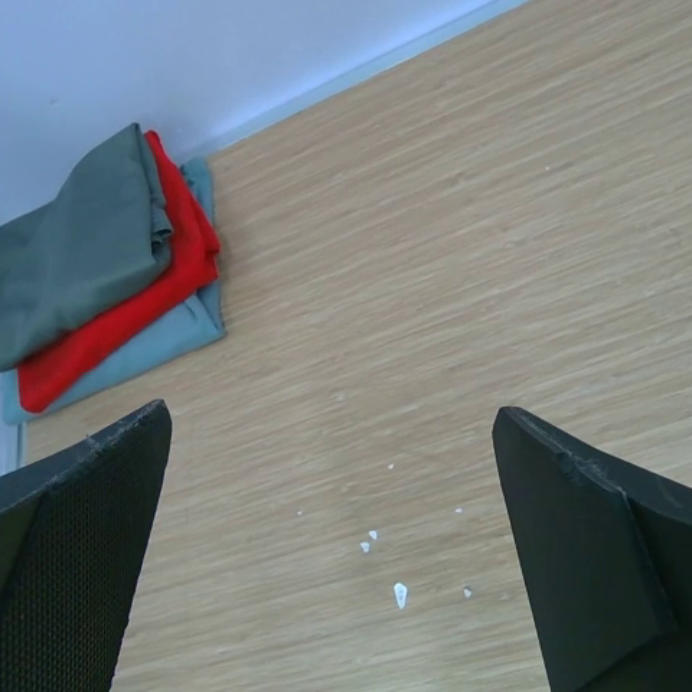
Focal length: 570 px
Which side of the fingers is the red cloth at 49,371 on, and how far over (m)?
left 0.267 metres
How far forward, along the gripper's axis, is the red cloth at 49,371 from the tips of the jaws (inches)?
roughly 9.1 inches
